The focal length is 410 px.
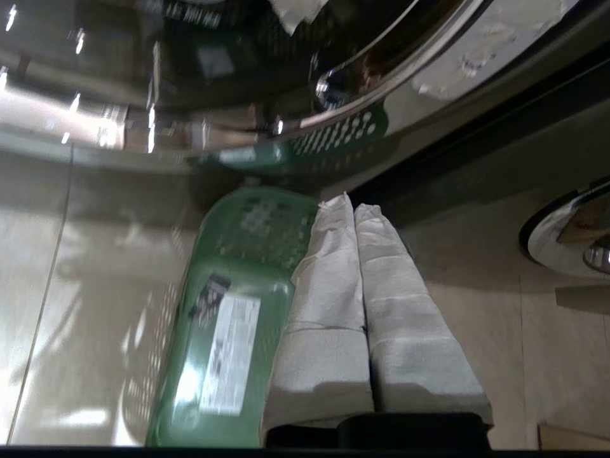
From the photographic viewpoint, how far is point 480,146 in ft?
1.253

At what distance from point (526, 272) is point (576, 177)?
474 mm

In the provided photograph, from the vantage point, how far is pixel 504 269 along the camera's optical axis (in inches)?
29.39

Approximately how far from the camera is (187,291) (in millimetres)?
661

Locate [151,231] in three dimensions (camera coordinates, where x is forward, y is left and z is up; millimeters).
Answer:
(685, 252, -5)

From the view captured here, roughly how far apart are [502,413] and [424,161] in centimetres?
75.8

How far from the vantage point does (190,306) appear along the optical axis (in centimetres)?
68.2

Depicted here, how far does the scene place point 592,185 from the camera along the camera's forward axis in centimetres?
37.3

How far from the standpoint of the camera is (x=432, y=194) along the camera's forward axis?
455 millimetres

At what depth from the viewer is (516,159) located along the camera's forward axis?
371 mm

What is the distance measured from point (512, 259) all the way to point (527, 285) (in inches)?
13.54

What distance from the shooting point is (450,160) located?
0.410 meters

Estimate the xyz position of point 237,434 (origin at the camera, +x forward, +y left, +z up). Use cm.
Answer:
(66.3, 10.8, -33.1)

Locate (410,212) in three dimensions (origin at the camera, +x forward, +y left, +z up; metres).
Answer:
(0.499, -0.128, 0.020)

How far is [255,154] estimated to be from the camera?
0.404m
